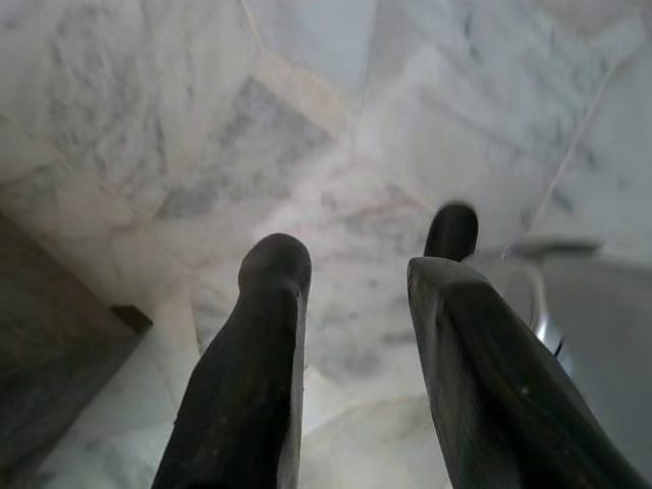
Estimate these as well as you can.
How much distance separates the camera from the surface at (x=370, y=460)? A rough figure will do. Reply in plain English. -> The surface at (x=370, y=460) appears at a camera distance of 66 cm.
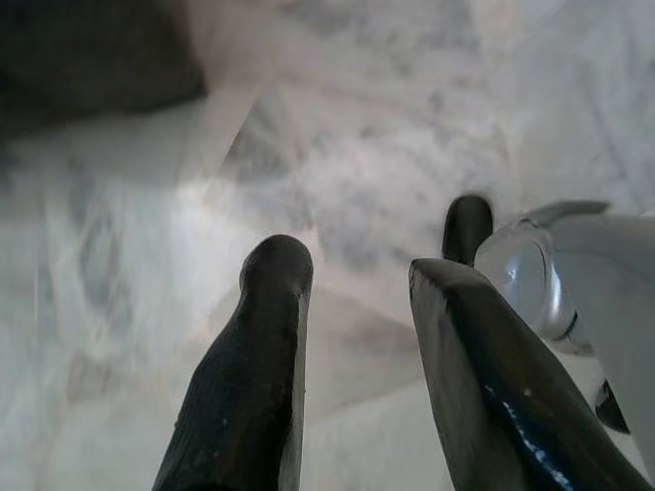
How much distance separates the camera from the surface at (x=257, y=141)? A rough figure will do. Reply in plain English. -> The surface at (x=257, y=141) appears at a camera distance of 65 cm.
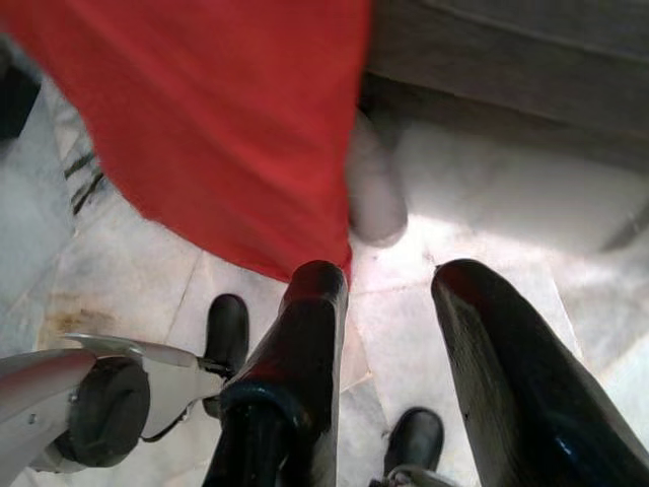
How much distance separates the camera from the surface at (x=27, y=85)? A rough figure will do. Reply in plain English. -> The surface at (x=27, y=85) appears at a camera distance of 80 cm.
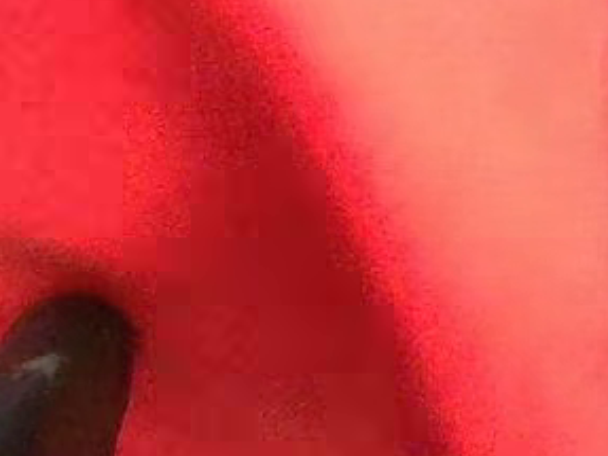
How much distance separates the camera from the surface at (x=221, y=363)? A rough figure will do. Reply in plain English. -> The surface at (x=221, y=363) appears at a camera distance of 10 cm.
